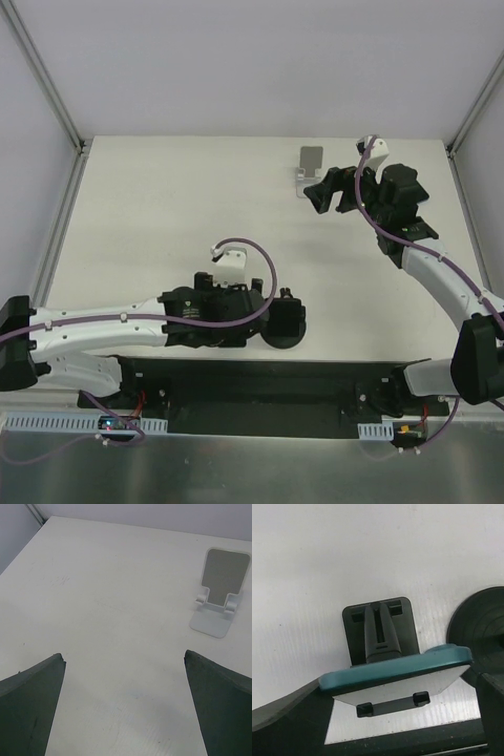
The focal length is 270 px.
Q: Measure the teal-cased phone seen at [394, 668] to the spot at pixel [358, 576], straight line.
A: Approx. 0.180 m
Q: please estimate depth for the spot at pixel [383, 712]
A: Approx. 0.261 m
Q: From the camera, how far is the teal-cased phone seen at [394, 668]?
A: Approx. 0.113 m
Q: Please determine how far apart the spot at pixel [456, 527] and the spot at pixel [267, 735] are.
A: Approx. 0.261 m
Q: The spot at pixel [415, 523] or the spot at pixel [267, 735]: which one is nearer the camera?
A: The spot at pixel [267, 735]
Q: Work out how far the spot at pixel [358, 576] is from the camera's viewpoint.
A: Approx. 0.277 m
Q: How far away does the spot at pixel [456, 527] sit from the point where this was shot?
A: Approx. 0.272 m
